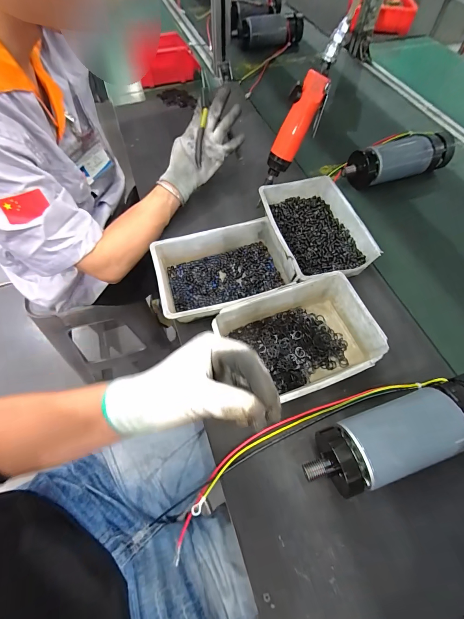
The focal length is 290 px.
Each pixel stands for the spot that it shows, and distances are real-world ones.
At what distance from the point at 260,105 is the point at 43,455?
1024mm

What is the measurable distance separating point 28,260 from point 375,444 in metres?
0.548

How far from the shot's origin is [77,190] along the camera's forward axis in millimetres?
536

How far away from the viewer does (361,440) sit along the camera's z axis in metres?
0.321

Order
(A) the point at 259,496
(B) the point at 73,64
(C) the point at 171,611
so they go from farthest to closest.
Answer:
(B) the point at 73,64
(C) the point at 171,611
(A) the point at 259,496

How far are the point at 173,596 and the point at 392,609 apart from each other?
0.271 meters

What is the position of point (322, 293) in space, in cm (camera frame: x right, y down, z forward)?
(13.7, -2.5, 44.4)

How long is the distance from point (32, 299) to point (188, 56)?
780 millimetres

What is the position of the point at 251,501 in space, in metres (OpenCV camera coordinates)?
(0.023, 0.220, 0.336)

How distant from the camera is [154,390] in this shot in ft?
0.875

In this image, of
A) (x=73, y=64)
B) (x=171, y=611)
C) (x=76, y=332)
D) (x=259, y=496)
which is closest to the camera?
(x=259, y=496)

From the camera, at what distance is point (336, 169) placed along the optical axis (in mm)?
642

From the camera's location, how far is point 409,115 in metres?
0.752

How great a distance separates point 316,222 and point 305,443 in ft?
1.213

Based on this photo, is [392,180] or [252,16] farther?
[252,16]

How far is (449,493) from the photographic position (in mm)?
333

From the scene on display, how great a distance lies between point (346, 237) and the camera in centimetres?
50.3

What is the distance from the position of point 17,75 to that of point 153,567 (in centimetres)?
70.5

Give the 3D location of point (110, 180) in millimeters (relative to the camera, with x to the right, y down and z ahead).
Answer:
(-307, -325, 735)

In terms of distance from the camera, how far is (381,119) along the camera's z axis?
0.755 metres

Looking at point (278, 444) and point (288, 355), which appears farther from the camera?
point (288, 355)

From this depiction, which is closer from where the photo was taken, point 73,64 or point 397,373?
point 397,373

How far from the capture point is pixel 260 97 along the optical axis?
0.893 m
